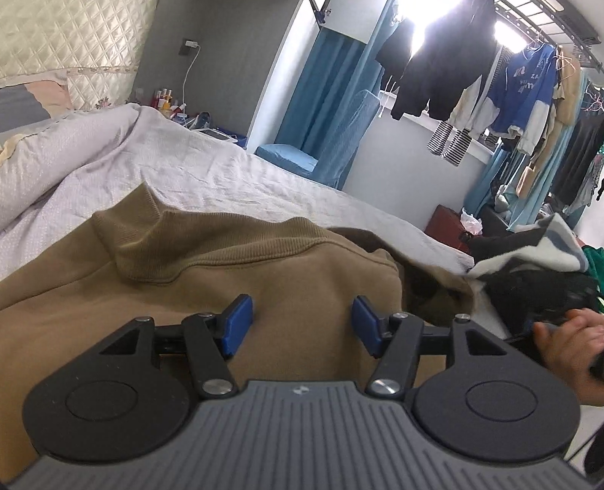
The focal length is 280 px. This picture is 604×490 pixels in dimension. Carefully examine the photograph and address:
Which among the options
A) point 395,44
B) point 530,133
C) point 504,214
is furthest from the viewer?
point 504,214

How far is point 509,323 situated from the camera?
0.48m

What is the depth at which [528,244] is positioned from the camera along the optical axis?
1.660 feet

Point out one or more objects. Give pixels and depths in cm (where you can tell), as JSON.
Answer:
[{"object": "ribbed collar", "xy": [182, 244]}, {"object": "pale lavender quilted bed cover", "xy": [234, 169], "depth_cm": 67.5}]

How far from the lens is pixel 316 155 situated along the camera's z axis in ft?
6.71

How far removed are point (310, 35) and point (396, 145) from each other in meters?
1.05

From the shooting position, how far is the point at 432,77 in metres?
1.06

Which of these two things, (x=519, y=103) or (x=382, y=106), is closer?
(x=519, y=103)

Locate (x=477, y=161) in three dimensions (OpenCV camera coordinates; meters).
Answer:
(1.483, -0.694, 1.998)

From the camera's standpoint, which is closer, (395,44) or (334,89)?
(395,44)

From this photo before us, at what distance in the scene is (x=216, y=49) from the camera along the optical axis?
116.9cm

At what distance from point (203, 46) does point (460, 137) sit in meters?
1.60

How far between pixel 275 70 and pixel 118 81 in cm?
77.4

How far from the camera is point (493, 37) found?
844 mm

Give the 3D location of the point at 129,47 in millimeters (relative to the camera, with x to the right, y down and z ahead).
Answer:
(-665, -747, 736)

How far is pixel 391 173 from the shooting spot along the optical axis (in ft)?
6.98

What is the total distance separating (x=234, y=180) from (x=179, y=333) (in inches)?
22.93

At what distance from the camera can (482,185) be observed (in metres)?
2.06
